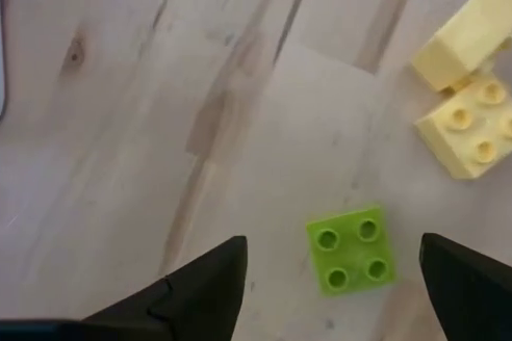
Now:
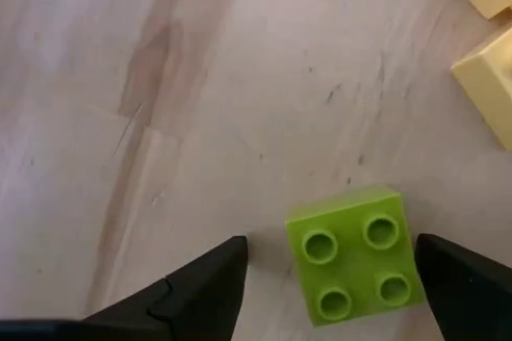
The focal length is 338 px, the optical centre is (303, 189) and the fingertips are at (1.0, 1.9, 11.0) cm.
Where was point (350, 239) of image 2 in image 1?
[347, 235]
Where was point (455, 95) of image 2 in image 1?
[417, 141]
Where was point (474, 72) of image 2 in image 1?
[426, 127]
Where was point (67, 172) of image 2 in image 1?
[146, 190]
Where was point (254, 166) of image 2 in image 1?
[281, 188]
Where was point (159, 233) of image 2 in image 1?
[211, 233]
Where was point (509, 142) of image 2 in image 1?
[453, 173]
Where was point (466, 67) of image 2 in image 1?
[422, 123]
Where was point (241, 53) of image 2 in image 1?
[275, 112]
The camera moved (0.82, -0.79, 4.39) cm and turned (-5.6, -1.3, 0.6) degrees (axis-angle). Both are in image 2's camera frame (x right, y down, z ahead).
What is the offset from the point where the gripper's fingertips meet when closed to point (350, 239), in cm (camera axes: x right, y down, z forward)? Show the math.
Match in image 1: (347, 235)
Lens distortion: small
Corrected for the turn = (347, 235) rotated by (5.6, 1.3, -0.6) degrees = (355, 201)
Shift in y = 201 - 239 = -38 px
Pixels from centre = 201 - 189 = 12 px
Depth = (focal length × move down - pixels from centre × move ahead) / shift = (338 × (-0.79) - 12 × 4.39) / (-38) = (-267.02 - 52.68) / (-38) = -319.7 / (-38) = 8.4 cm
Right of the camera = (x - centre x) × depth / focal length = (350 - 303) × 8.4 / 338 = 1.2 cm
Down from the camera = (y - centre y) × depth / focal length = (239 - 189) × 8.4 / 338 = 1.2 cm
Offset = (right, down, depth) - fingertips = (1.2, 1.2, 8.4) - (1.0, 1.9, 11.0) = (0.2, -0.7, -2.6) cm
Would the fingertips close on that exact spot? maybe
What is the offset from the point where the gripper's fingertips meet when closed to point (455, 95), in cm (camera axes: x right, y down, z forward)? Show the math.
Match in image 1: (417, 141)
Lens distortion: small
Corrected for the turn = (417, 141) rotated by (5.6, 1.3, -0.6) degrees = (427, 105)
Shift in x = 427 - 455 = -28 px
Pixels from centre = 427 - 303 = 124 px
Depth = (focal length × move right - pixels from centre × move ahead) / shift = (338 × 0.82 - 124 × 4.39) / (-28) = (277.16 - 544.36) / (-28) = -267.2 / (-28) = 9.5 cm
Right of the camera = (x - centre x) × depth / focal length = (455 - 303) × 9.5 / 338 = 4.3 cm
Down from the camera = (y - centre y) × depth / focal length = (95 - 189) × 9.5 / 338 = -2.6 cm
Offset = (right, down, depth) - fingertips = (4.3, -2.6, 9.5) - (1.0, 1.9, 11.0) = (3.3, -4.5, -1.5) cm
Would the fingertips close on that exact spot? no
